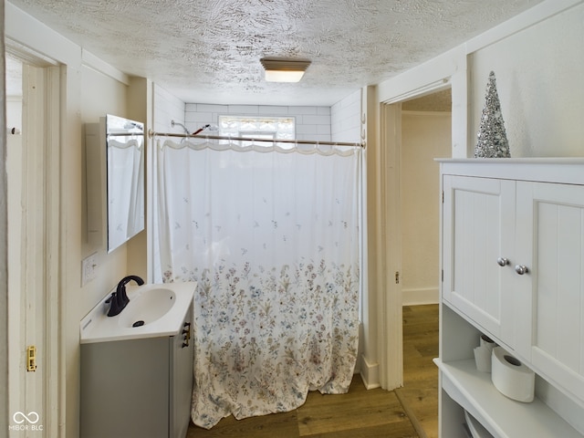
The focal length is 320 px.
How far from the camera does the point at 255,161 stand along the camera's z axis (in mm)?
2213

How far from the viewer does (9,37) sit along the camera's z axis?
1.12 meters

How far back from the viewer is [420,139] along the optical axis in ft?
12.4

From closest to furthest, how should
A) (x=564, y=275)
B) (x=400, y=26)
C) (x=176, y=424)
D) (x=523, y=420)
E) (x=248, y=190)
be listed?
(x=564, y=275) → (x=523, y=420) → (x=400, y=26) → (x=176, y=424) → (x=248, y=190)

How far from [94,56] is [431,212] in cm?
358

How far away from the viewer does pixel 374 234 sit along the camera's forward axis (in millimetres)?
2373

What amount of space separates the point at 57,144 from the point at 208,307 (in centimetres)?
132

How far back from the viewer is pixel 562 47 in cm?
108

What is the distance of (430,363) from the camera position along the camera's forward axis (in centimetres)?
273

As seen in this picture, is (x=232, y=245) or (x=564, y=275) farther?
(x=232, y=245)

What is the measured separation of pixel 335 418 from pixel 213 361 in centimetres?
90

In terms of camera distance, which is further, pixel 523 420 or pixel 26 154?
pixel 26 154

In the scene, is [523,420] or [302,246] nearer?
[523,420]

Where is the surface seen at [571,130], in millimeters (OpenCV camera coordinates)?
(923, -294, 1060)

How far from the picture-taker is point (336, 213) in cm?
237

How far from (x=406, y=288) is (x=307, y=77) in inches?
114

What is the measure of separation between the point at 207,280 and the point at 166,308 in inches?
12.8

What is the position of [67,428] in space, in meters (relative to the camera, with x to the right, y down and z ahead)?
(-1.01, 0.94, 1.44)

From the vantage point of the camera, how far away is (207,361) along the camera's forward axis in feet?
7.23

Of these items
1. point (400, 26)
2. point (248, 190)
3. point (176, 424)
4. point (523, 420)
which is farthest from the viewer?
point (248, 190)

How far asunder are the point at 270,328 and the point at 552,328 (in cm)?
174

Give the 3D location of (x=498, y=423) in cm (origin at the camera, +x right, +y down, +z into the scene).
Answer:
(68, 67, 106)

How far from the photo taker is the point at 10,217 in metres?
1.42
